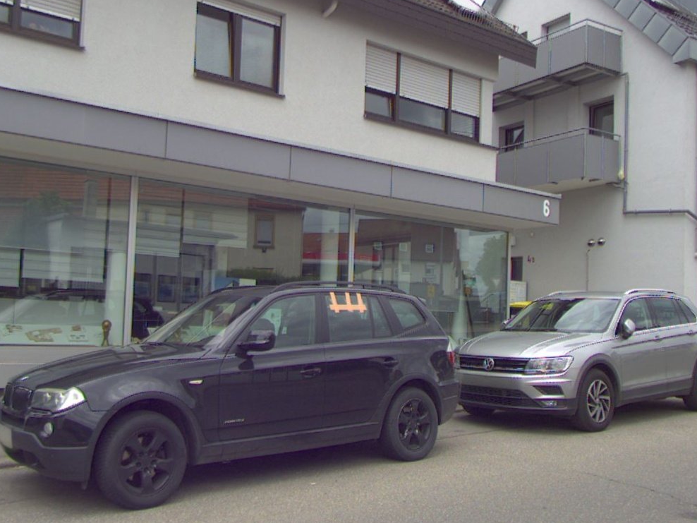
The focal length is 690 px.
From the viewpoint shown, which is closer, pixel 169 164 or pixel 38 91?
pixel 38 91

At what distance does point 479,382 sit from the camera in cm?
857

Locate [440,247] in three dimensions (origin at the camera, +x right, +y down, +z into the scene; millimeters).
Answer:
(1775, -272, 14166)

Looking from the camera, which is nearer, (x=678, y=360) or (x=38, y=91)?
(x=38, y=91)

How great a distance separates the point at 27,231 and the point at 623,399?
882 centimetres

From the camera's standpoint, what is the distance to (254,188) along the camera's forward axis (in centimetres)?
1086

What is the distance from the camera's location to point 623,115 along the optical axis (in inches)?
773

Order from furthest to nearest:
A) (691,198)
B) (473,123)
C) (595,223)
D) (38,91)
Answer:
(595,223)
(691,198)
(473,123)
(38,91)

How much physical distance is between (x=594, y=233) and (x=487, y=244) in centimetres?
363

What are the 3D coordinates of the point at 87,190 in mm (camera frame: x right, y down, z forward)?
(-3796, -996, 9700)

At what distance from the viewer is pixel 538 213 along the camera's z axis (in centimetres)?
1399

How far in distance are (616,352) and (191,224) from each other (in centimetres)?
619

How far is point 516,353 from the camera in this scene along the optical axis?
8.45 meters

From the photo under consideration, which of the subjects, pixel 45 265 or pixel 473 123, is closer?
pixel 45 265

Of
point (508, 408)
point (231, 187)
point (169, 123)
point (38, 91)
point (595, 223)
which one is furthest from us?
point (595, 223)

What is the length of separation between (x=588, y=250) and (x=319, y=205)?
411 inches

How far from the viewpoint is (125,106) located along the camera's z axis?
10.1 metres

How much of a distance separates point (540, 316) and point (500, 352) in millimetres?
2608

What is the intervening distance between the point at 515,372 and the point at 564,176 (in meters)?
12.8

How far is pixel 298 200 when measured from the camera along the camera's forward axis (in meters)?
12.1

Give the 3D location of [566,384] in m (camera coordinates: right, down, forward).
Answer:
(2.41, 1.33, 8.17)

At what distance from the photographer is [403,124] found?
1369 cm

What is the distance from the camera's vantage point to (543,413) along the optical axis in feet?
30.5
